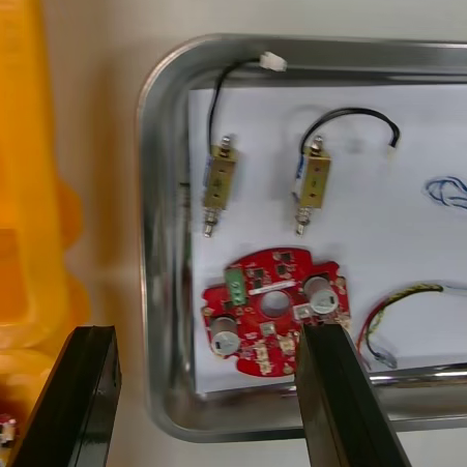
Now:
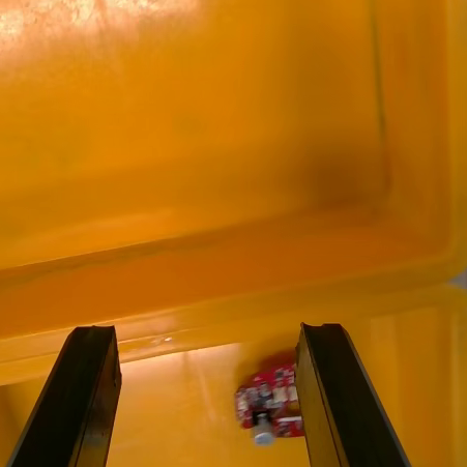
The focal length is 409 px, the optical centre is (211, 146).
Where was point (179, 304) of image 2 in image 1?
out of view
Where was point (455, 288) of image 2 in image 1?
[34, 358]
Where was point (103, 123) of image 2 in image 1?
out of view
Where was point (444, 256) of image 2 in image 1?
[18, 322]
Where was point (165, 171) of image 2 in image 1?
out of view
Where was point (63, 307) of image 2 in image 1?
out of view
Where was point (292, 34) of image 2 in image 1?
out of view
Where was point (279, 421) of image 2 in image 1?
out of view
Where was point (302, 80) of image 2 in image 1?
out of view
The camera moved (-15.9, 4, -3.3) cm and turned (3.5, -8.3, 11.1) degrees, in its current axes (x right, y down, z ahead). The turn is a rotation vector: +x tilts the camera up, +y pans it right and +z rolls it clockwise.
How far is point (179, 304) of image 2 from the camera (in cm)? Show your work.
Same point in image 1: out of view, so can't triangulate
Estimated depth ~ 21.2 cm
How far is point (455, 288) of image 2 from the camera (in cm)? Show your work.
Same point in image 1: (34, 358)
Lens distortion: small
Corrected for the turn = (34, 358) rotated by (-3.5, 8.3, -11.1) degrees = (141, 405)
Parallax in x = 141 - 455 = -314 px
Pixels from centre = 141 - 211 = -70 px
Depth = (focal length * move right - pixels from centre * move ahead) / parallax = (409 * (-15.9) - (-70) * (-3.3)) / (-314) = (-6503.1 - 231) / (-314) = -6734.1 / (-314) = 21.4 cm
